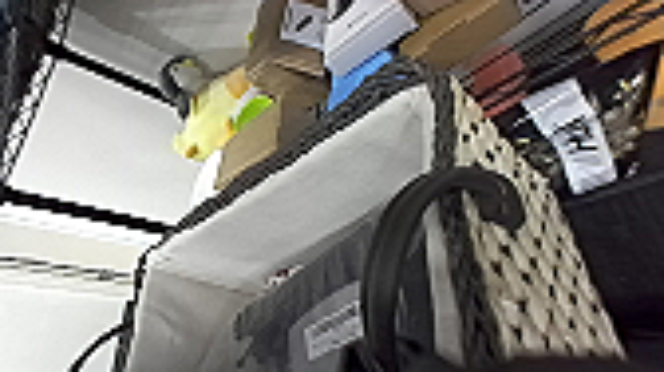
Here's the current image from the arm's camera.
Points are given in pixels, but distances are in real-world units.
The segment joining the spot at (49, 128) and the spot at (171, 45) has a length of 433 mm.
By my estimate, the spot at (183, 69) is 704 mm from the camera.
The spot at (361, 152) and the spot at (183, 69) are 609 mm apart.
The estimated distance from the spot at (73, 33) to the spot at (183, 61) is 206 mm.
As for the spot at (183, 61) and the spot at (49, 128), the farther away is the spot at (49, 128).
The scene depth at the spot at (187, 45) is 672 mm.
